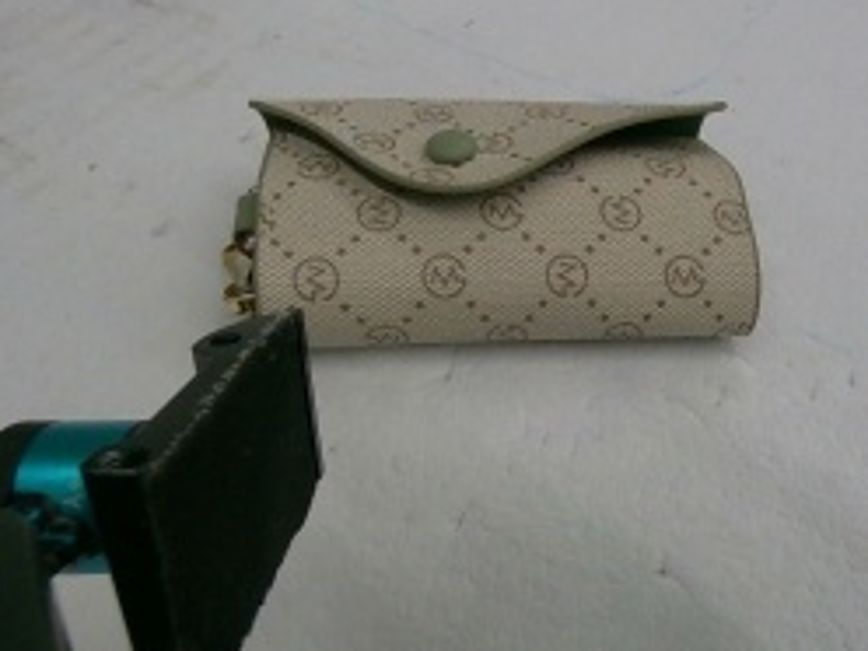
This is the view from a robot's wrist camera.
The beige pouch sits 6 in from the camera.
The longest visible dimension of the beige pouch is 4 in.
